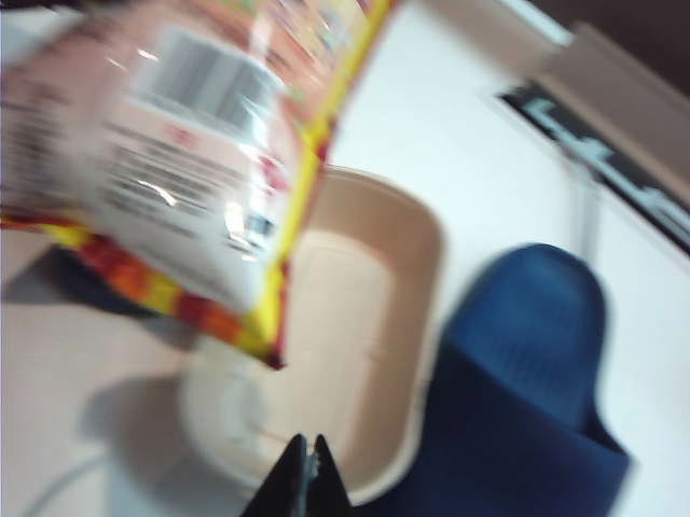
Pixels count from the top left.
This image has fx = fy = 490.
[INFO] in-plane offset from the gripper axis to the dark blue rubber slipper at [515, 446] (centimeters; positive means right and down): [+7.8, +9.9]
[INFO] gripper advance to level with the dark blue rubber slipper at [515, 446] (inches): 3.1
